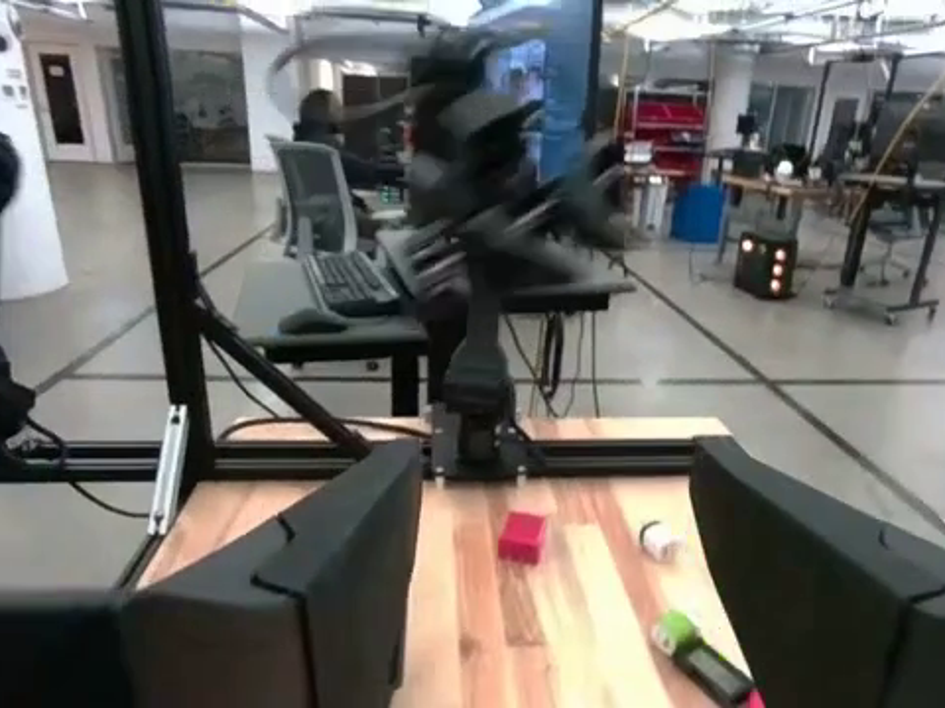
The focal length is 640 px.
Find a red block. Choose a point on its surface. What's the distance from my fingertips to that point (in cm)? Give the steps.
Where the fingertips would meet: at (559, 466), depth ≈ 10.9 cm
Red block: at (522, 535), depth ≈ 70.2 cm
Ahead = object depth - fingertip depth = 70.2 - 10.9 = 59.3 cm
Right of the fingertips ≈ 1.7 cm
Down from the fingertips ≈ 17.7 cm
Distance = √(ahead² + right² + down²) = √(59.3² + 1.7² + 17.7²) = 61.9 cm
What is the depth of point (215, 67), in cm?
511.1
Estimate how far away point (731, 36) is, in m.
5.700
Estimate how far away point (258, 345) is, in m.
1.129
